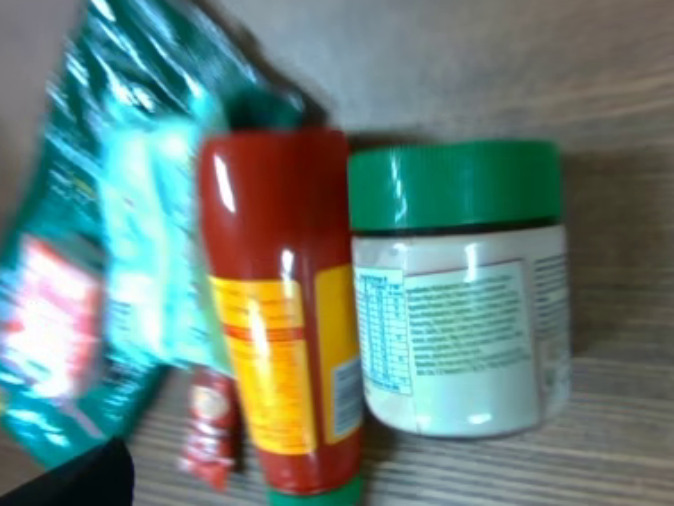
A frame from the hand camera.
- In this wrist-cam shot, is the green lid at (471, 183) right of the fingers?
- Yes
